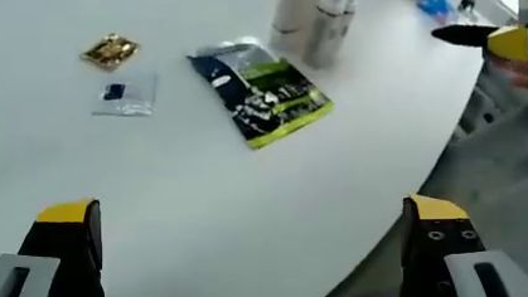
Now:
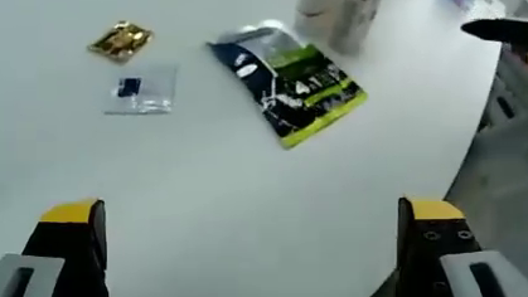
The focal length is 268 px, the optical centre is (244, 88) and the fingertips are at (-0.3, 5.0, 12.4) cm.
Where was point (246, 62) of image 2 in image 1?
[221, 73]
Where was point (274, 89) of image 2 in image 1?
[245, 98]
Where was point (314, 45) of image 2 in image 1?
[286, 60]
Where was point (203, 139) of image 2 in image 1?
[178, 139]
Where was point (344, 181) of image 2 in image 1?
[308, 182]
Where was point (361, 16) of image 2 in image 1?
[331, 32]
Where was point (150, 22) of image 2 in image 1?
[137, 34]
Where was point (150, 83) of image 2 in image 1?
[134, 89]
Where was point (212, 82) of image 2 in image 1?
[189, 90]
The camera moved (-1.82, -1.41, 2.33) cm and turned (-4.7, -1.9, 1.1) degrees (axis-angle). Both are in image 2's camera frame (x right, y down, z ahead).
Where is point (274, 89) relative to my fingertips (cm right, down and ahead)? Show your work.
Same point in image 1: (245, 98)
Lens distortion: small
Corrected for the turn = (245, 98) rotated by (4.7, 1.9, -1.1) degrees = (254, 76)
Shift in x = 254 − 274 = -20 px
Pixels from centre = 254 − 244 = 10 px
Depth = (focal length × move right − pixels from centre × move ahead) / shift = (268 × (-1.82) − 10 × 2.33) / (-20) = (-487.76 − 23.3) / (-20) = -511.06 / (-20) = 25.6 cm
Right of the camera = (x − centre x) × depth / focal length = (274 − 244) × 25.6 / 268 = 2.9 cm
Down from the camera = (y − centre y) × depth / focal length = (89 − 88) × 25.6 / 268 = 0.1 cm
Offset = (right, down, depth) − fingertips = (2.9, 0.1, 25.6) − (-0.3, 5.0, 12.4) = (3.2, -4.9, 13.2) cm
Between the fingers? no
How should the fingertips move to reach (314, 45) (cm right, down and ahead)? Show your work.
Same point in image 1: (286, 60)
Lens distortion: small
Corrected for the turn = (286, 60) rotated by (4.7, 1.9, -1.1) degrees = (295, 36)
Shift in x = 295 − 314 = -19 px
Pixels from centre = 295 − 244 = 51 px
Depth = (focal length × move right − pixels from centre × move ahead) / shift = (268 × (-1.82) − 51 × 2.33) / (-19) = (-487.76 − 118.83) / (-19) = -606.59 / (-19) = 31.9 cm
Right of the camera ≈ 8.7 cm
Down from the camera ≈ -5.3 cm
Offset = (right, down, depth) − fingertips = (8.7, -5.3, 31.9) − (-0.3, 5.0, 12.4) = (9.0, -10.3, 19.5) cm
Between the fingers? no
